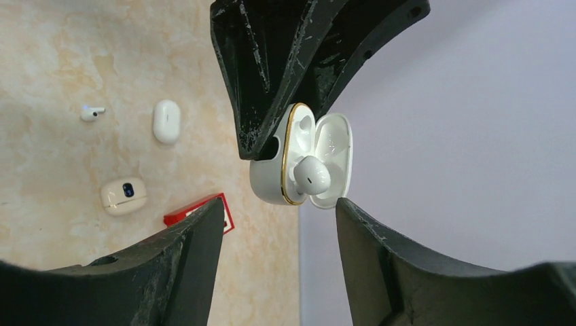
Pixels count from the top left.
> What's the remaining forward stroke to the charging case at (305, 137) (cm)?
3.1 centimeters
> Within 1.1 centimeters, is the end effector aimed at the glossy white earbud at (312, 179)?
no
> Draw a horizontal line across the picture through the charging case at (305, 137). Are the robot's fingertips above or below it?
below
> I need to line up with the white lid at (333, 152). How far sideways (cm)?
2.8 centimeters to the right
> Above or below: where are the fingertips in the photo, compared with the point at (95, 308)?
above
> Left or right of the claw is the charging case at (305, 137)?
right
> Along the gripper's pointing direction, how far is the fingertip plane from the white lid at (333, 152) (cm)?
2.6 centimeters
